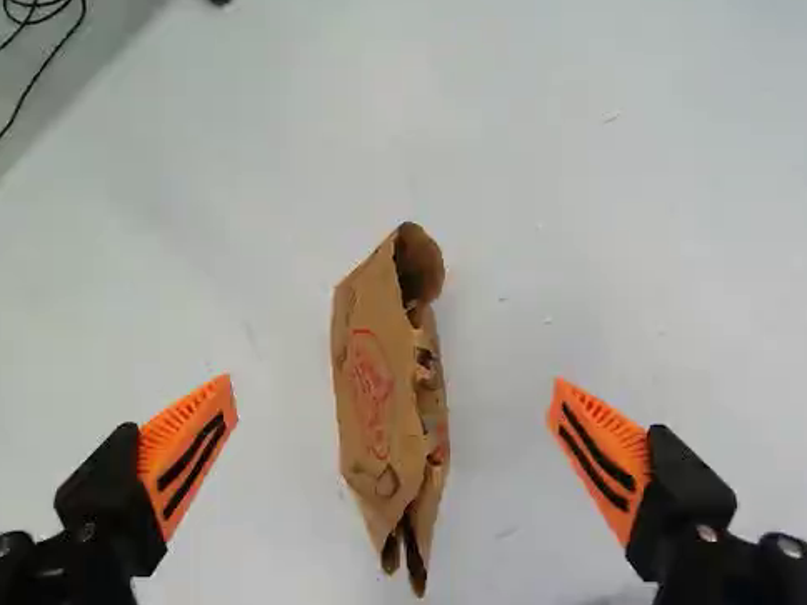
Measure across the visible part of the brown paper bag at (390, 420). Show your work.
Actual size ≈ 34.8 cm
Edges: (386, 239), (394, 571)
Size in the image = √((394 - 386)² + (571 - 239)²) = 332 px
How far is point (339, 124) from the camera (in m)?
0.80
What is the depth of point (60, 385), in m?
0.77
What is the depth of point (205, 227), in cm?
79.1
